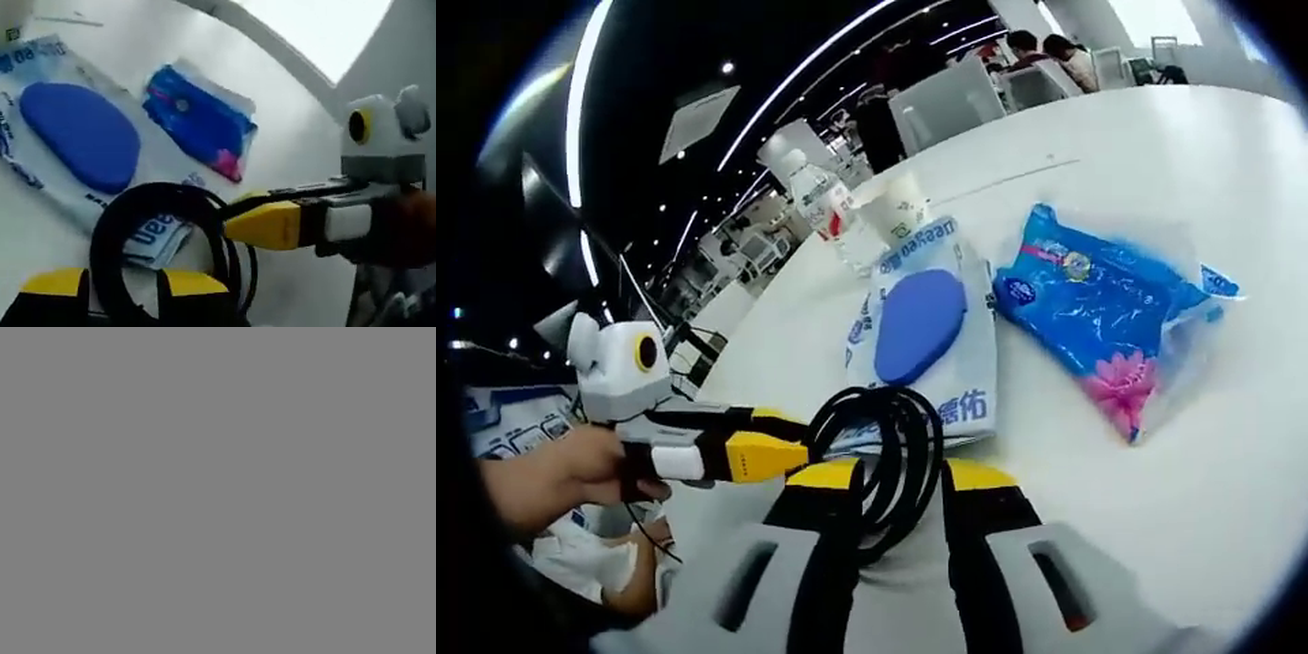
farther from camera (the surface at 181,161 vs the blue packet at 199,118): The blue packet at 199,118
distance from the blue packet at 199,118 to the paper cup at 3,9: 22.3 cm
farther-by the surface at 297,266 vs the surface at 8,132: 11.5 cm
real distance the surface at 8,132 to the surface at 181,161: 14.7 cm
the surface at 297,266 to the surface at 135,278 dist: 17.6 cm
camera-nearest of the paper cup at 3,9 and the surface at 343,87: The paper cup at 3,9
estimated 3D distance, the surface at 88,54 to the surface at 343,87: 216.5 cm
